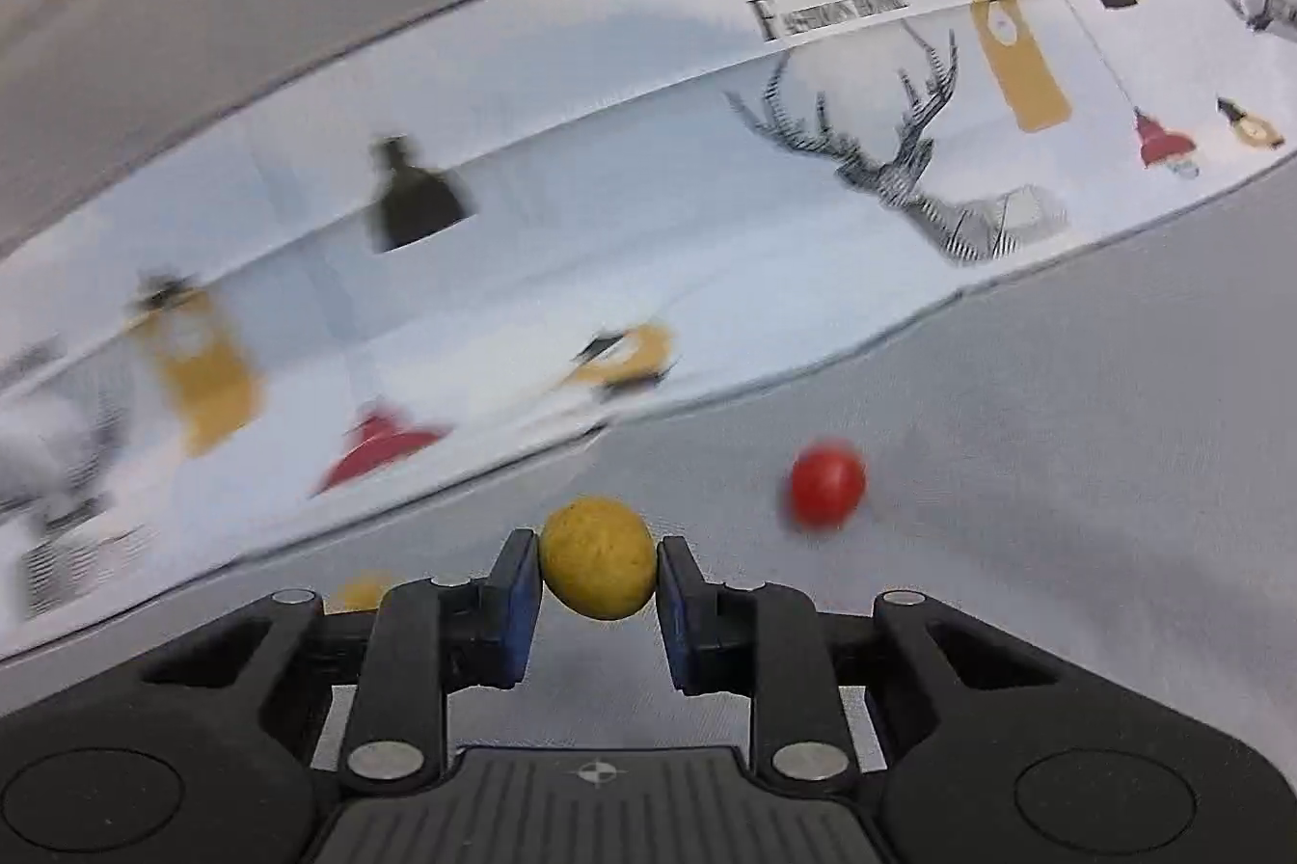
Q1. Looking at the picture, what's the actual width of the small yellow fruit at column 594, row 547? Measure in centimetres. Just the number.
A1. 2.1

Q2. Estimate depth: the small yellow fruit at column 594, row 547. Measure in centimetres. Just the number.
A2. 13.0

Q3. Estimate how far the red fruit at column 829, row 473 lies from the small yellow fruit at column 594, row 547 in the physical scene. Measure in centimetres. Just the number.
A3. 15.6

